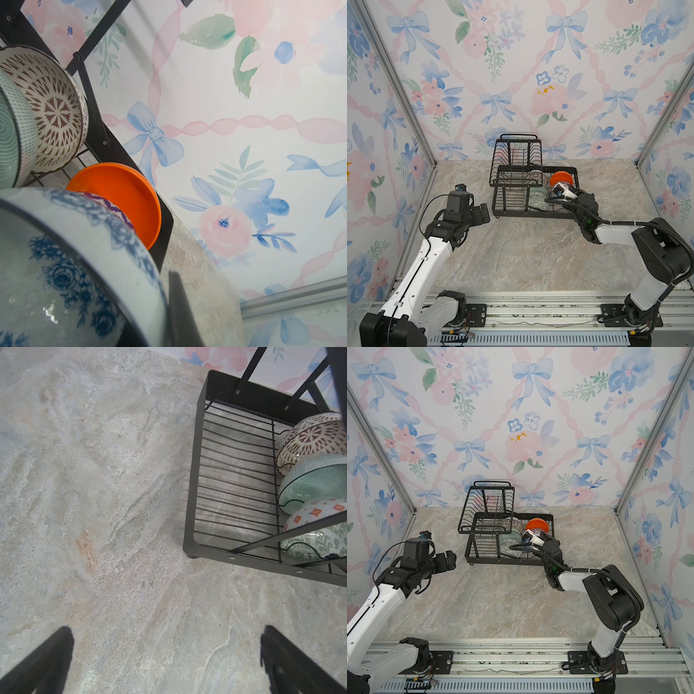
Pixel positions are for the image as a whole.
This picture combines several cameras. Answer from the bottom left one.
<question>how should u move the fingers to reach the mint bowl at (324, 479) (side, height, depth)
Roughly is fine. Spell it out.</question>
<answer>Right by twenty-six centimetres, up by one centimetre, forward by twenty-four centimetres.</answer>
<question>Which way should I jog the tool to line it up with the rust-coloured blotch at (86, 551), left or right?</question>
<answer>Left.</answer>
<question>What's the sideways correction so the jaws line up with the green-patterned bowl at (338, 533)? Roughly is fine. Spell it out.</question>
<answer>Right by twenty-seven centimetres.</answer>
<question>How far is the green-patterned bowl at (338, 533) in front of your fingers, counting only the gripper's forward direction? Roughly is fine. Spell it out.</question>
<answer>Twenty centimetres.</answer>
